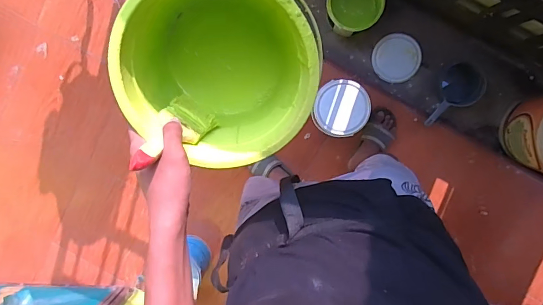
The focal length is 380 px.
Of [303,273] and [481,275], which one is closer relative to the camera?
[303,273]

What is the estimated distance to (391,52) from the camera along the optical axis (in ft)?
4.736

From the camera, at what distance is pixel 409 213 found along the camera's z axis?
50.1cm

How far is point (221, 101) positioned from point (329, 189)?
250 millimetres

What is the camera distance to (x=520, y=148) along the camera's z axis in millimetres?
1329

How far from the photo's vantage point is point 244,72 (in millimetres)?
653

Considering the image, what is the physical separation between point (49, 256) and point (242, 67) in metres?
1.535

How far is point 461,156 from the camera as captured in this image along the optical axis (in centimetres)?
146.4

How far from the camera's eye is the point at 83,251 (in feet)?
5.466

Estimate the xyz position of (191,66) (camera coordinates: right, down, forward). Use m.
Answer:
(-0.133, -0.142, 0.627)

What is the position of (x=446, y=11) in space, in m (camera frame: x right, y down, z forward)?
(0.616, -0.495, 1.326)

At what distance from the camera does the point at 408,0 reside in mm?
1337

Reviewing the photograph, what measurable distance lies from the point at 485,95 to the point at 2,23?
1.913m

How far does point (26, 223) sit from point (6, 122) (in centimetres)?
44.5

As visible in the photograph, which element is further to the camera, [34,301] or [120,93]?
[34,301]

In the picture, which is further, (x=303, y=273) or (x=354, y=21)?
(x=354, y=21)

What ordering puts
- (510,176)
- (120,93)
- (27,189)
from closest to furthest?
1. (120,93)
2. (510,176)
3. (27,189)

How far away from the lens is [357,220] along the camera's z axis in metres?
0.464

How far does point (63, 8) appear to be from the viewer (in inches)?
58.72

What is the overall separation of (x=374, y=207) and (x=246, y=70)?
32.2 cm

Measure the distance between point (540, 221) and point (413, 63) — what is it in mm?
797

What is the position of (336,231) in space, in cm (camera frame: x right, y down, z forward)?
(7.7, 9.4, 44.9)

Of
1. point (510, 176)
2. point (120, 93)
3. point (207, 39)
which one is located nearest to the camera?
point (120, 93)
